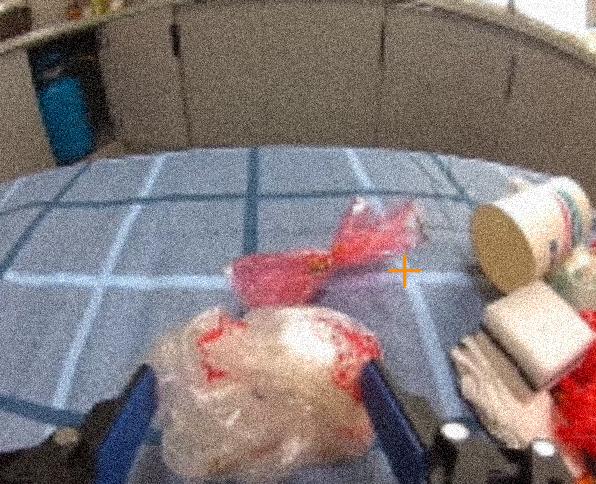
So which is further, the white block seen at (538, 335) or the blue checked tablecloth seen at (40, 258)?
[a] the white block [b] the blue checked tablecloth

b

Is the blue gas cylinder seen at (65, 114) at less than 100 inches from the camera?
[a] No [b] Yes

b

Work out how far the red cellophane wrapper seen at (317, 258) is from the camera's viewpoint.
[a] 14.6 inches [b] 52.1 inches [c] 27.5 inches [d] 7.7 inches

d

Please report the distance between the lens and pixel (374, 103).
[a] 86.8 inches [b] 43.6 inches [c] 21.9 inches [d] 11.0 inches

b

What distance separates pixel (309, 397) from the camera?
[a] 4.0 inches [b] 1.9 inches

a

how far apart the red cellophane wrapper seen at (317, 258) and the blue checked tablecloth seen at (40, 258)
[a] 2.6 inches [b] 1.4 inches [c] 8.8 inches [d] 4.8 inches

c

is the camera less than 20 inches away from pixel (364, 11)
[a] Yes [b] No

b

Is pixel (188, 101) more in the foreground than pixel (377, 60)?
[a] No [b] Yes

a

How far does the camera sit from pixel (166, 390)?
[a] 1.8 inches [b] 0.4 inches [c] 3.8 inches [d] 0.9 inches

c

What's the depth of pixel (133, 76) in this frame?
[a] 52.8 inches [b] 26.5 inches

a

